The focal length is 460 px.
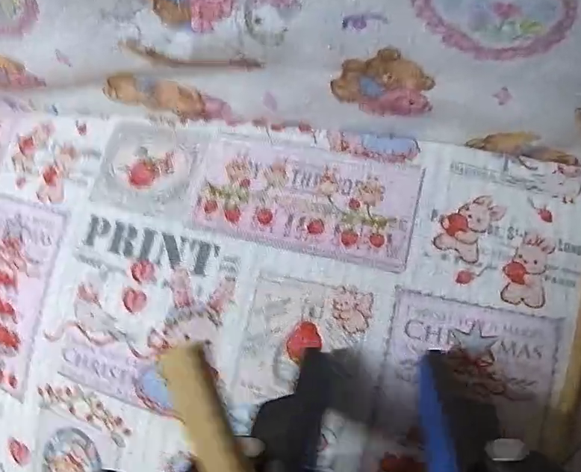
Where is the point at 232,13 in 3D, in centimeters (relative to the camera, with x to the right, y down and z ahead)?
(-1.6, -5.5, 10.5)

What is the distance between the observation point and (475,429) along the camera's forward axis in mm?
82

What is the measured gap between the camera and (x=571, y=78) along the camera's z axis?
9.6 cm

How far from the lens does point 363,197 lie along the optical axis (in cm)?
14.6

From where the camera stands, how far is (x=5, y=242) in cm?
16.6

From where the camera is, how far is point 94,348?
0.479ft

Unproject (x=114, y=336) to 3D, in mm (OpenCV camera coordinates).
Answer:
(-61, 33, 146)

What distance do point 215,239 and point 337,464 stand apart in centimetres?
8.0

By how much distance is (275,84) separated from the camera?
134 mm

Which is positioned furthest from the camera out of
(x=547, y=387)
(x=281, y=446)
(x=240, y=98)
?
(x=240, y=98)

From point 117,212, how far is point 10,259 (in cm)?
5.5

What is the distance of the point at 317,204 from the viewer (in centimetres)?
14.8

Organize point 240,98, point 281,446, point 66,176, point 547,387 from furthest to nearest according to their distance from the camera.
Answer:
point 66,176 > point 240,98 > point 547,387 > point 281,446

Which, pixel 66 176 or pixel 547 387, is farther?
pixel 66 176

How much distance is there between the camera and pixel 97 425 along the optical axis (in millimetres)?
138

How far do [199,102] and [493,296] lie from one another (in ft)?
0.38

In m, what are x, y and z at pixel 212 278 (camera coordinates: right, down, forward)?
(-0.025, 0.013, 0.146)

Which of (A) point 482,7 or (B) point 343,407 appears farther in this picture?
(B) point 343,407

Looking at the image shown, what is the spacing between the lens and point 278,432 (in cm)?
8.5

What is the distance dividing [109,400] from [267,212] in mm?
84

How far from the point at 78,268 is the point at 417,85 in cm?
13.0

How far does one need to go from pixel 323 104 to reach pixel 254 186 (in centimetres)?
3.6

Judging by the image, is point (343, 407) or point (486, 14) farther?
point (343, 407)
